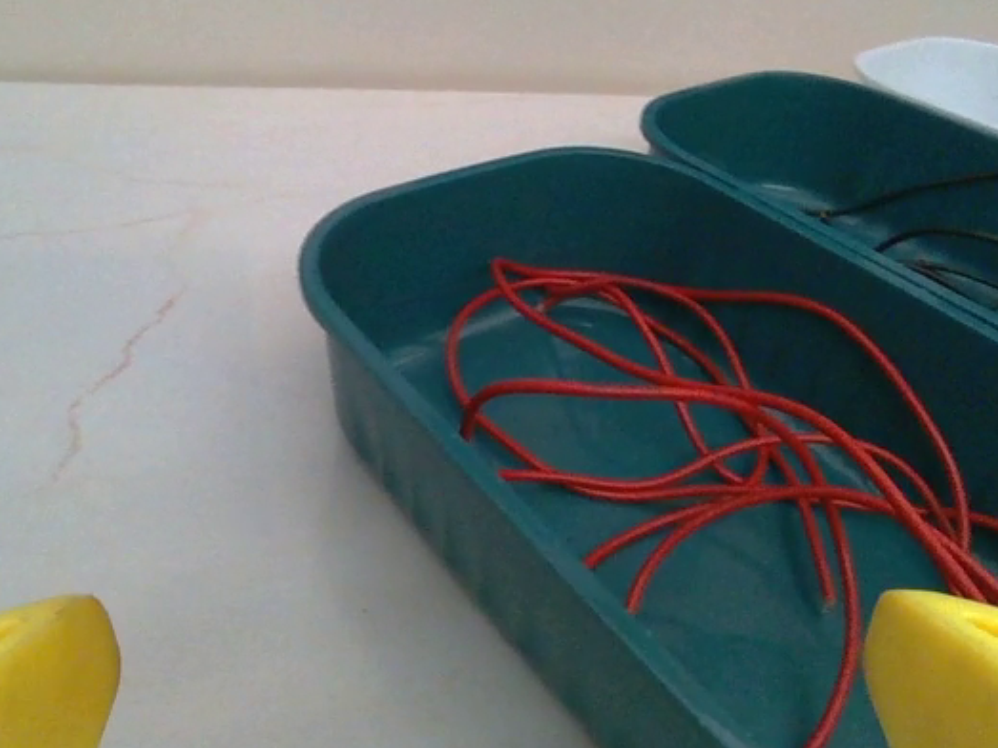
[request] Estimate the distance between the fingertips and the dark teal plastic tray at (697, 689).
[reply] 5.2 centimetres from the fingertips.
